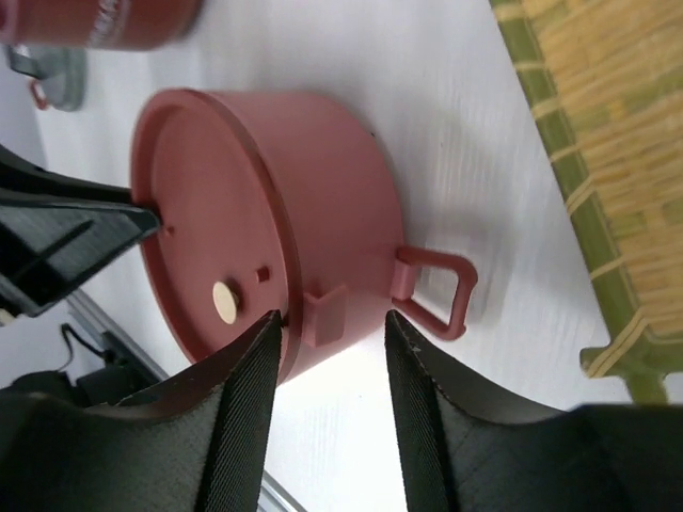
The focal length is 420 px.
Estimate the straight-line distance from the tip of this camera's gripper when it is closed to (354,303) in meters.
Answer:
0.025

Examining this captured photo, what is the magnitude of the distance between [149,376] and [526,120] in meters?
0.507

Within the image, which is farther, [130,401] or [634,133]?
[634,133]

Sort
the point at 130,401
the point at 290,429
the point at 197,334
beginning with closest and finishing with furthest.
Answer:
the point at 130,401 < the point at 197,334 < the point at 290,429

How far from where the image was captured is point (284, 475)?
348mm

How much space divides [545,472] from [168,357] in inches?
19.20

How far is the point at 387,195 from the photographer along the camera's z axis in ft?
0.596

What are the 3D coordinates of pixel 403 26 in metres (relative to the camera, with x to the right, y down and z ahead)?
(0.026, -0.097, 0.171)

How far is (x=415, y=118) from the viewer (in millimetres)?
179

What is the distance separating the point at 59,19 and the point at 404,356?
0.798ft

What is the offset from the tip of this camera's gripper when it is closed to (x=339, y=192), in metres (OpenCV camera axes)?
(0.003, -0.047, 0.017)

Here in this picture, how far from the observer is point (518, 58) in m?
0.135

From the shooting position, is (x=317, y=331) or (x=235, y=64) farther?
(x=235, y=64)

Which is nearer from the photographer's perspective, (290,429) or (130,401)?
(130,401)

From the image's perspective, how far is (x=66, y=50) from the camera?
40.5 centimetres

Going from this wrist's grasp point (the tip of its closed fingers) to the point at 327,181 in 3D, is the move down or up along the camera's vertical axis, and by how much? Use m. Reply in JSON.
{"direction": "up", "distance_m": 0.051}

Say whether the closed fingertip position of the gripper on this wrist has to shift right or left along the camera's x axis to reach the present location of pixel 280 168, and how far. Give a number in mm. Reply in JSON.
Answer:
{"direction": "left", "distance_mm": 19}

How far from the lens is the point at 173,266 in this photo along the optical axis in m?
0.247

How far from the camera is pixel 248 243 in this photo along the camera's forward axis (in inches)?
7.16

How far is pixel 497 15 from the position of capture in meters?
0.136

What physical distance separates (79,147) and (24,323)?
1.386ft

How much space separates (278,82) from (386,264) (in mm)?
125

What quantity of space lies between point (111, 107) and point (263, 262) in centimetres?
32.3

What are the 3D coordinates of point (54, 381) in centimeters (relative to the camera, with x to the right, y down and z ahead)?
(-33.7, 14.3, 48.6)

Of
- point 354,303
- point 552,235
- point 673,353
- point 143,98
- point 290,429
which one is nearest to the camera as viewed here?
point 673,353

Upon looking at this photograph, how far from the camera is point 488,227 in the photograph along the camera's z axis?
0.168 meters

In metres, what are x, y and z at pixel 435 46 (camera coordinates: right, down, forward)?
(0.038, -0.085, 0.165)
